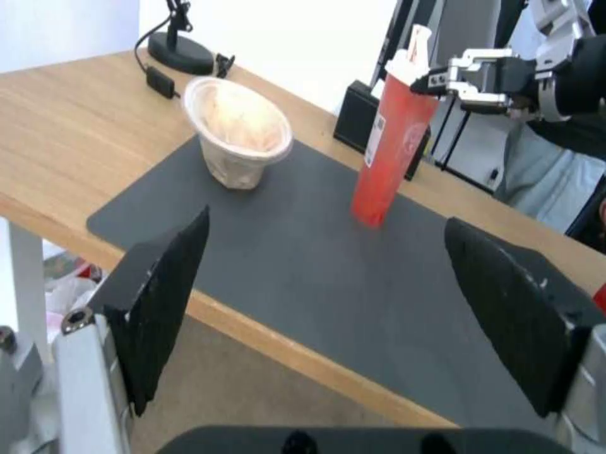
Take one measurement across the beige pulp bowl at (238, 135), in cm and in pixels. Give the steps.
Real size ≈ 15.2 cm
Edge pixels: (187, 85), (269, 165)
Size in the image = √((269 - 187)² + (165 - 85)²) = 115 px
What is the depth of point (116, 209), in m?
0.312
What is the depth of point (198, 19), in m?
0.863
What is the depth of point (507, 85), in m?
0.319
